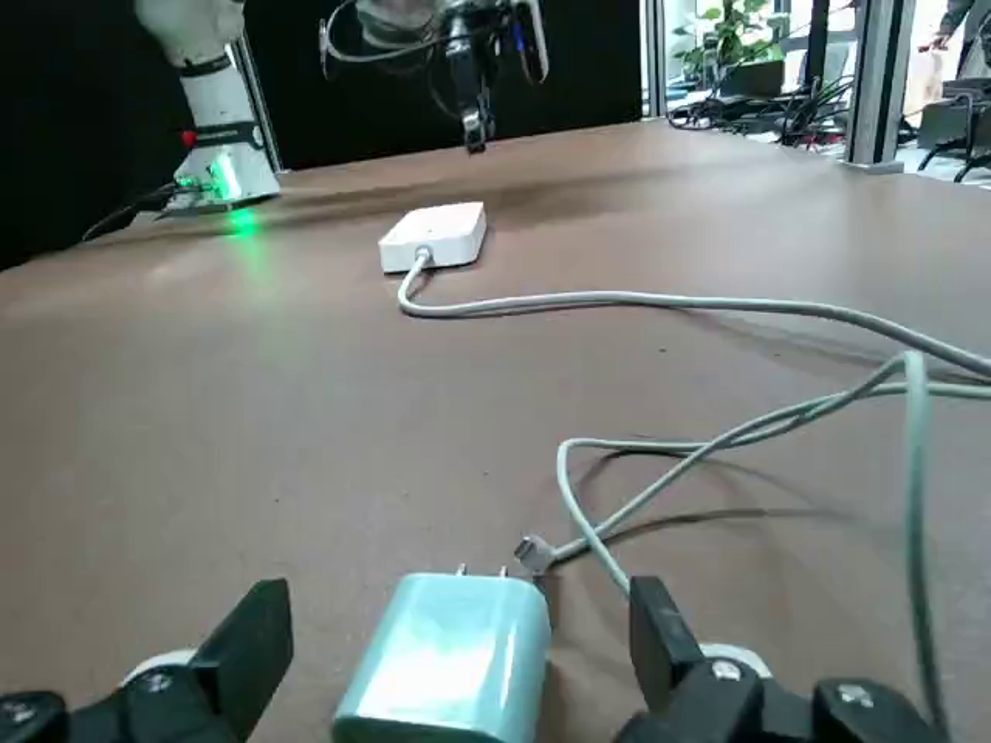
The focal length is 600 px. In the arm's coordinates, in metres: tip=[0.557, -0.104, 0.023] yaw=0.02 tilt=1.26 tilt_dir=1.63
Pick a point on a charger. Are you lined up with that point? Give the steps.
Charger: pixel (451, 658)
Where the gripper would land if lowered straight down: (464, 584)
Error right in the image ≈ -0.001 m
Error up in the image ≈ -0.022 m
Image right, in the arm's axes = (cos(yaw), sin(yaw)) = (cos(0.02), sin(0.02)) = (1.000, 0.020)
Image up, in the arm's axes = (-sin(yaw), cos(yaw)) = (-0.020, 1.000)
Move = error right × image right + error up × image up = -0.001 × (1.000, 0.020) + (-0.022) × (-0.020, 1.000) = (-0.001, -0.022) m
Goal = tip + move = (0.557, -0.104) + (-0.001, -0.022) = (0.556, -0.126) m
Distance to move = √((-0.001)² + (-0.022)²) = 0.022 m
Lined up (within 0.02 m)? 0.022 ≥ 0.02, so no
